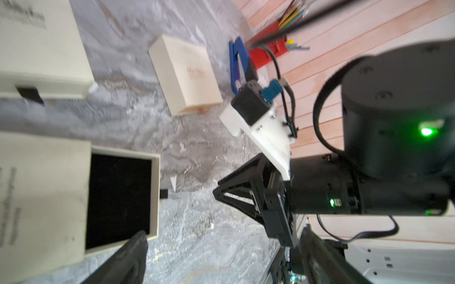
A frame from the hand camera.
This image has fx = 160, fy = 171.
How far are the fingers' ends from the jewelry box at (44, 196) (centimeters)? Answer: 11
